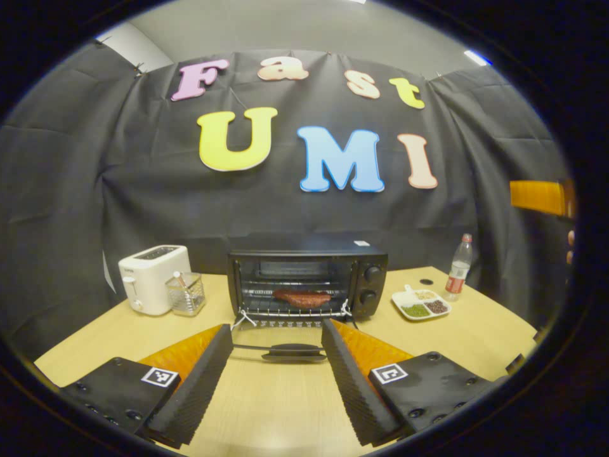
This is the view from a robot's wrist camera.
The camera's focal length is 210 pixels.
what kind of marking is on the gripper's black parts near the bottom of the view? black and white square tags
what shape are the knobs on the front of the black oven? the knobs are round.
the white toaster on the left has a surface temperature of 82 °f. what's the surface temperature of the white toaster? the white toaster's surface is at 82 °f.
How do point (356, 143) and point (172, 321) compare, which is closer to the camera? point (172, 321)
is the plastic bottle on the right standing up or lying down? standing upright
